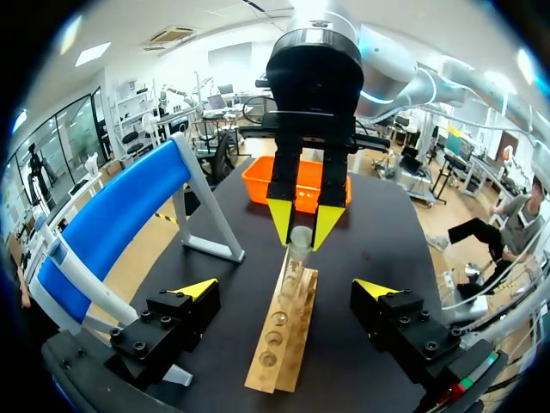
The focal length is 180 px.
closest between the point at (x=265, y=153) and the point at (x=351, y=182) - The point at (x=351, y=182)
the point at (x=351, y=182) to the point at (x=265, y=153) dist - 227.0 cm
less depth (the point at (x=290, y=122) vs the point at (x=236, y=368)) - The point at (x=290, y=122)
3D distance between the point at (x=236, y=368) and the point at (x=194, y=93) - 339.0 cm
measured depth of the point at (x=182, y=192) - 30.0 cm
